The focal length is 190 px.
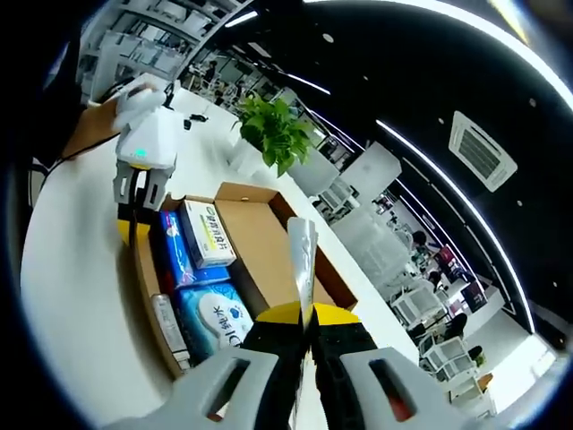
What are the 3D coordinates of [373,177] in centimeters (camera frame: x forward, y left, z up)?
(523.0, -215.6, 120.5)

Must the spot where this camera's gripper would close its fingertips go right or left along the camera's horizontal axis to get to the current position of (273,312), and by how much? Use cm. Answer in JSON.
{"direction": "left", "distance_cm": 2.6}

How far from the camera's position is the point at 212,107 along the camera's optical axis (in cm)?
121.8

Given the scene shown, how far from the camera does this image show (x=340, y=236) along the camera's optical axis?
1.094m

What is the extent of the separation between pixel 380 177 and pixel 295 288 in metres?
5.554

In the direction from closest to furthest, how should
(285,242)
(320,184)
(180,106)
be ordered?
(285,242), (180,106), (320,184)

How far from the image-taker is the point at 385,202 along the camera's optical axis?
5.209m

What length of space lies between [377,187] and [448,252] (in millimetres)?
3145

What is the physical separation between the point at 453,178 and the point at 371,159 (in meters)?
2.699

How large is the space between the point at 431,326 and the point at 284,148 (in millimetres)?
3534

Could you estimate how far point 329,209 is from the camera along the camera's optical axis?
3.231 m

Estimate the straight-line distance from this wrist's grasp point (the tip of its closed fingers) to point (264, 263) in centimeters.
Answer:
18.8

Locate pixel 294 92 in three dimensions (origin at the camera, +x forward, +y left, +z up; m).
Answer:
(4.781, 0.205, 3.782)

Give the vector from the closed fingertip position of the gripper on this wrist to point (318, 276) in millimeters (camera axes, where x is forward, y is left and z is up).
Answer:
(240, -24, -61)

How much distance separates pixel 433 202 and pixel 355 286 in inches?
201.00

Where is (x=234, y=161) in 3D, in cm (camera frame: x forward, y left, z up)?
(69.9, 26.7, 22.7)

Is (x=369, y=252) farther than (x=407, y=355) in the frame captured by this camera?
Yes

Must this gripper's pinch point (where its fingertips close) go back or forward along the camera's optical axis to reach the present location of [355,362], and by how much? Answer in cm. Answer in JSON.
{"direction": "back", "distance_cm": 7.4}

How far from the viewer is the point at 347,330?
77mm

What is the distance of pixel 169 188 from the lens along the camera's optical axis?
372 mm

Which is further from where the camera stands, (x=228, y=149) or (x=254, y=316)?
(x=228, y=149)

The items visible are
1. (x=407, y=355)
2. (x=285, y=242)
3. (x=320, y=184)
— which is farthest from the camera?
(x=320, y=184)

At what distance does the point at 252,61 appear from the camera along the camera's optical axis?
4.288m

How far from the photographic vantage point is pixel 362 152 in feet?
17.210

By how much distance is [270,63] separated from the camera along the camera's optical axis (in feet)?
14.263

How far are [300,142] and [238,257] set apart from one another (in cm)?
52.0

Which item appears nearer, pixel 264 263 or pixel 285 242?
pixel 264 263
